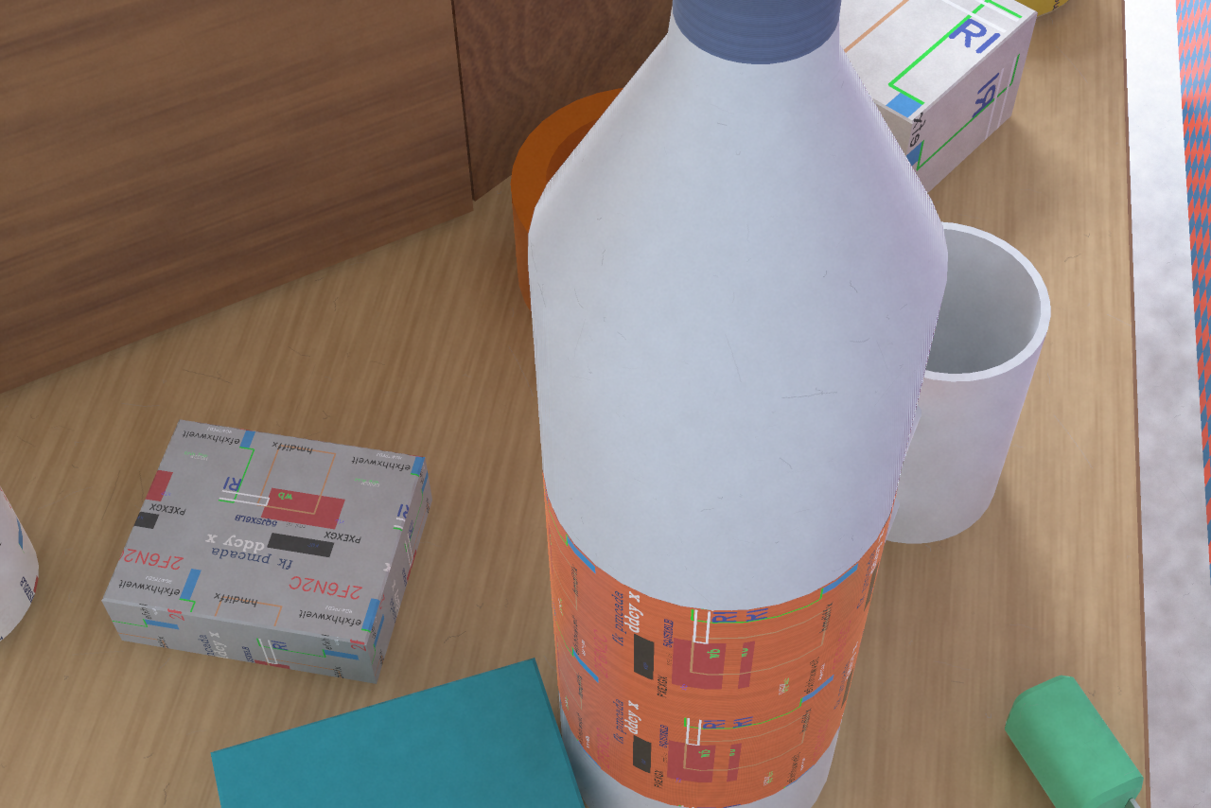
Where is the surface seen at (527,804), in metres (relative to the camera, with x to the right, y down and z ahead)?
(-0.023, 0.117, 0.478)

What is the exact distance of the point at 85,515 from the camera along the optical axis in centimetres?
58.2

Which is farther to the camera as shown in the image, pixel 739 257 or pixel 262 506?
pixel 262 506

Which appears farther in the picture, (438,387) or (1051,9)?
(1051,9)

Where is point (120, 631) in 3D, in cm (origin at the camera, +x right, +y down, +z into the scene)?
(-16.1, 7.6, 54.6)

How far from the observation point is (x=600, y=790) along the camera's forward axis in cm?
49.4

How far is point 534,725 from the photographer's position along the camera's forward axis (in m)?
0.493

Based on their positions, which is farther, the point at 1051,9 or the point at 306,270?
the point at 1051,9

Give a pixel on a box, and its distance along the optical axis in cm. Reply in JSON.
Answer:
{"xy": [272, 551], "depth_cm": 53.9}

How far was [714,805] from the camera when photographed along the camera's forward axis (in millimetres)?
471

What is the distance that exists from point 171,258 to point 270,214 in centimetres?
3.9

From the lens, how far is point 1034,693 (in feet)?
1.668

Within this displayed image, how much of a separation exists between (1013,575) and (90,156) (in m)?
0.345

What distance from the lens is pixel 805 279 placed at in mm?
308

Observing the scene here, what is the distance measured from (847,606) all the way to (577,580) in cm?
6.7

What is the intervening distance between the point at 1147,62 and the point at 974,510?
165.0cm

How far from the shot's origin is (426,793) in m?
0.480

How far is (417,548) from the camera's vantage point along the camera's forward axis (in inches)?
22.51
